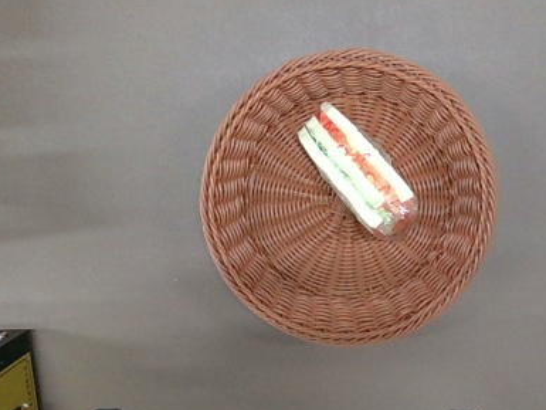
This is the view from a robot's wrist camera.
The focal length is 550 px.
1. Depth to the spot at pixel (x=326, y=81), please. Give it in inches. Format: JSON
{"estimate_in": 21.8}
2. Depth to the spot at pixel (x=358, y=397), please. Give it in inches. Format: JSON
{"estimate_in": 24.3}
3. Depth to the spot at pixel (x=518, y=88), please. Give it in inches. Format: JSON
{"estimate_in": 22.3}
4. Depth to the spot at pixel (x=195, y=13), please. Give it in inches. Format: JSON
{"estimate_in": 23.3}
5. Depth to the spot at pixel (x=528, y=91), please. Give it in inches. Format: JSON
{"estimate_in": 22.3}
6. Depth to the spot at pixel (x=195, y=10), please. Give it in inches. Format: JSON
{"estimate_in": 23.3}
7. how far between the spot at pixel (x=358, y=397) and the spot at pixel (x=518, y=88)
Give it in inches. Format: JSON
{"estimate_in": 15.2}
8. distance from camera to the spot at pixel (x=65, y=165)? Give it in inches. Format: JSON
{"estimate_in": 24.5}
